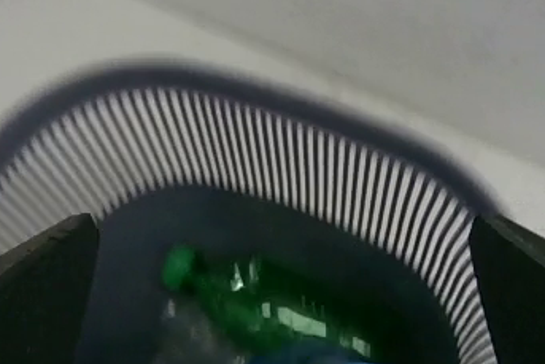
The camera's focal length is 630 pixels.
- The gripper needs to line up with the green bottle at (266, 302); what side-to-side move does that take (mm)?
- Left 12 mm
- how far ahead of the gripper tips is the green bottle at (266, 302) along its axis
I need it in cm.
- ~10.8 cm
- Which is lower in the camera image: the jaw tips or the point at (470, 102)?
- The jaw tips
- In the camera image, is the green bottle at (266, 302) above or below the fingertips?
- Below
